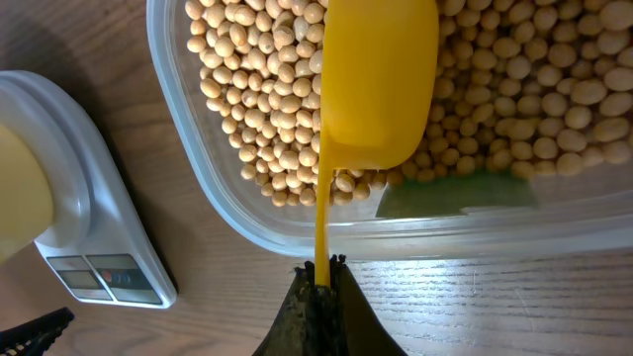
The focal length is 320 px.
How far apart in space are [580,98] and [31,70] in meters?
0.36

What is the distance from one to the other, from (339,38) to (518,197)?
70 millimetres

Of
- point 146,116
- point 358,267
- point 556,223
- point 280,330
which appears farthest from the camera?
point 146,116

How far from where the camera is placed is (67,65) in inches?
9.51

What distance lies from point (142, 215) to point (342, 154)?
0.24 metres

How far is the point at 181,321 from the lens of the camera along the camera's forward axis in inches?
11.81

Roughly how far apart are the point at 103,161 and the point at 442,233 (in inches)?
9.64

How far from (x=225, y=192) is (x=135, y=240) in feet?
0.57

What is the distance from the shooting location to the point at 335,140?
0.09 metres

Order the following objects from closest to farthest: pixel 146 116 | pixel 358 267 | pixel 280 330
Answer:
pixel 280 330 < pixel 358 267 < pixel 146 116

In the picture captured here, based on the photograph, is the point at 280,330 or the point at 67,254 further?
the point at 67,254

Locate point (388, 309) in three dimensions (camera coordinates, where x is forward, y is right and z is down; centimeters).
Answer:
(20.1, 4.7, 8.3)

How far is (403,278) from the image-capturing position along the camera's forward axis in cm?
19.0

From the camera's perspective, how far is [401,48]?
0.08 m

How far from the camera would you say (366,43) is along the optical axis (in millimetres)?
77

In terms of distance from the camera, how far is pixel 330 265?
0.09m

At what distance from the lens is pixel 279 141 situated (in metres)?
0.12

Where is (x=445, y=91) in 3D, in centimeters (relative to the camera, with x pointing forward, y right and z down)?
(10.7, 4.4, -2.8)

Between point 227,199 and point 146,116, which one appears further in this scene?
point 146,116

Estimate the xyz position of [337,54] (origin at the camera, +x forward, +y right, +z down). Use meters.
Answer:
(0.079, 0.006, -0.030)

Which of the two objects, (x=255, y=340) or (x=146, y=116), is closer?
(x=146, y=116)

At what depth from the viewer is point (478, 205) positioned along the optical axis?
9.8 centimetres

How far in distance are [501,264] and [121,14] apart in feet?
0.88
